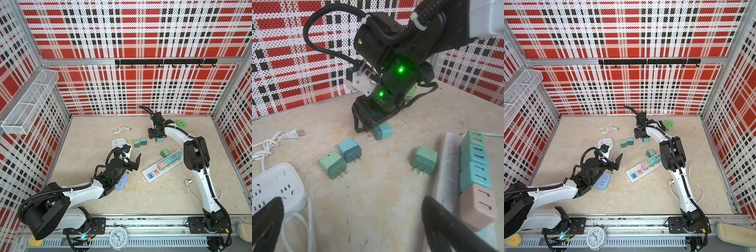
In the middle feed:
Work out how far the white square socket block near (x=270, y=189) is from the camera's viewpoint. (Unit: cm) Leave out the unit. 21.8
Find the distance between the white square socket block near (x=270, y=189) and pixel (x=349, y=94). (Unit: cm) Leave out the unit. 46.2
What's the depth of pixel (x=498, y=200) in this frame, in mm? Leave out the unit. 300
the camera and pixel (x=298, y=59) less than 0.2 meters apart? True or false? False
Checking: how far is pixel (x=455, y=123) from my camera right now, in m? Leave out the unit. 0.471
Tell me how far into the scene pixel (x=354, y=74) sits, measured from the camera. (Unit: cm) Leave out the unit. 31.4
